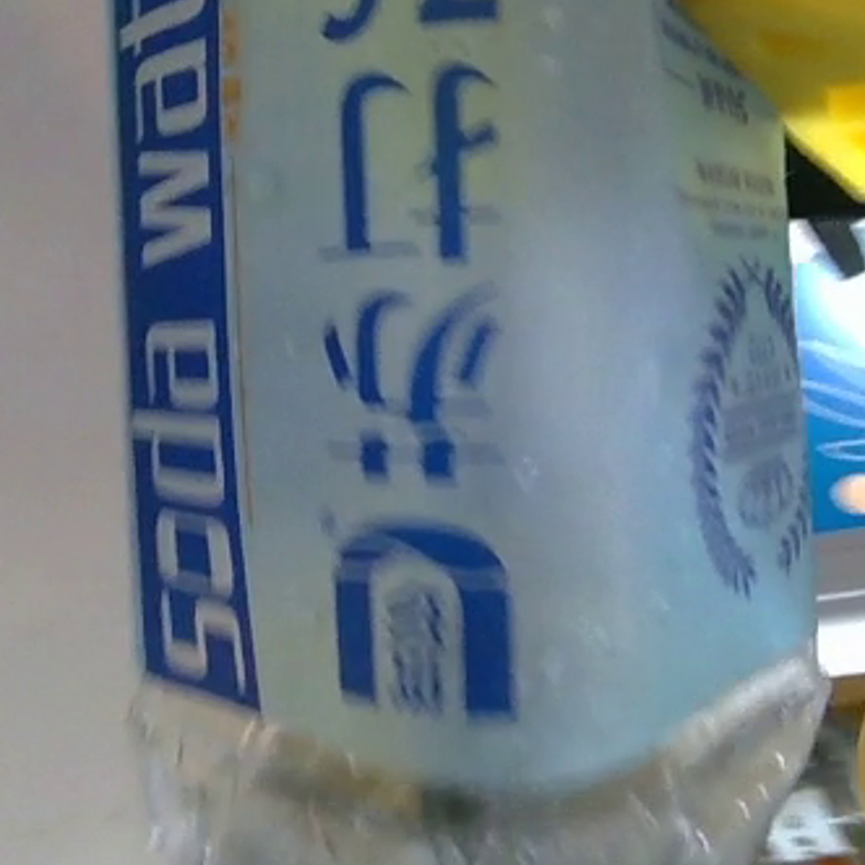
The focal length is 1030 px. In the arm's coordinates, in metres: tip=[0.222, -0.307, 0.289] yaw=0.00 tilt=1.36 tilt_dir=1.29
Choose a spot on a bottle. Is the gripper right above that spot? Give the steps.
Bottle: pixel (441, 470)
Spot straight below the gripper: (399, 726)
Error right in the picture ≈ -0.017 m (measured in the arm's xy plane; from this camera angle, the point appears right of the landing spot)
Error up in the picture ≈ 0.011 m
Picture right, in the arm's axes = (cos(yaw), sin(yaw)) = (cos(0.00), sin(0.00)) = (1.000, 0.000)
Picture up, in the arm's axes = (-sin(yaw), cos(yaw)) = (0.000, 1.000)
Move = error right * picture right + error up * picture up = -0.017 * (1.000, 0.000) + 0.011 * (0.000, 1.000) = (-0.017, 0.011) m
New position = tip + move = (0.222, -0.307) + (-0.017, 0.011) = (0.205, -0.296) m
Length of the move = sqrt((-0.017)^2 + 0.011^2) = 0.02025 m
Lined up (within 0.02 m)? 0.02025 >= 0.02, so no
